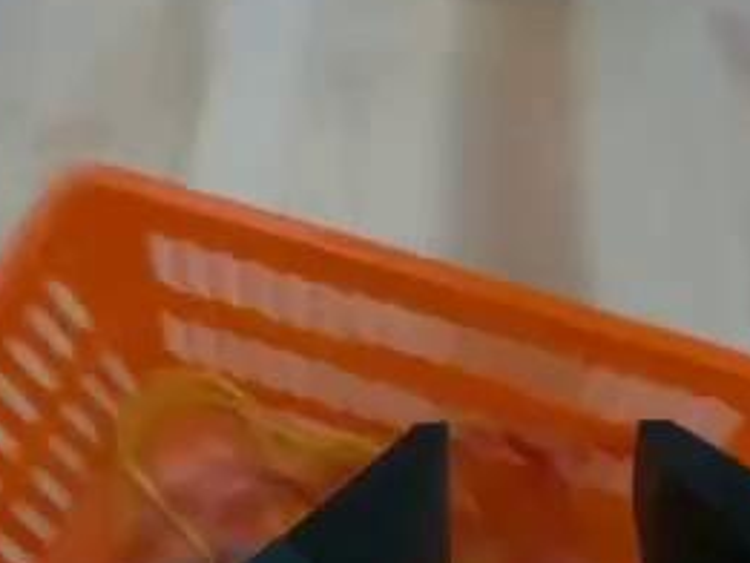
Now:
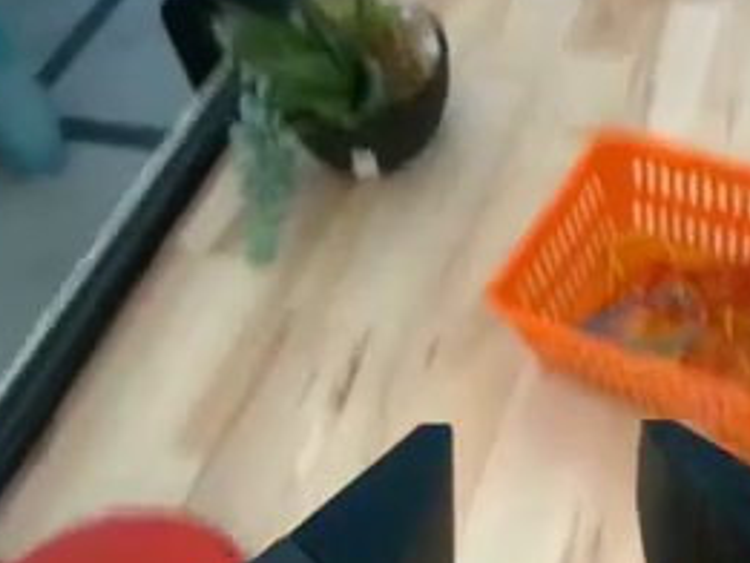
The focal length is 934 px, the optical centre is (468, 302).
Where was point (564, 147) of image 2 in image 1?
[12, 176]
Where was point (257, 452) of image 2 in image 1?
out of view
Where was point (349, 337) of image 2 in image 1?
out of view
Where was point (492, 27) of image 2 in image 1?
out of view
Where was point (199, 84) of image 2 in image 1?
out of view
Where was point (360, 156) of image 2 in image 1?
out of view
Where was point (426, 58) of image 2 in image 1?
out of view
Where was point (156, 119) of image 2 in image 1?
out of view
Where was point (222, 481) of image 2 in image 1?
out of view
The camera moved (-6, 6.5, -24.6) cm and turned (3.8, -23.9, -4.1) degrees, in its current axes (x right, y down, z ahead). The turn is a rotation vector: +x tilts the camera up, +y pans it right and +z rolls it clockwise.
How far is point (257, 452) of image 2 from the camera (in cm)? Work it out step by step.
In image 1: out of view, so can't triangulate
Estimated depth ≈ 43.6 cm
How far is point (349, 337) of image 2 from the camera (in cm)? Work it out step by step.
In image 1: out of view, so can't triangulate
Estimated depth ≈ 46.7 cm
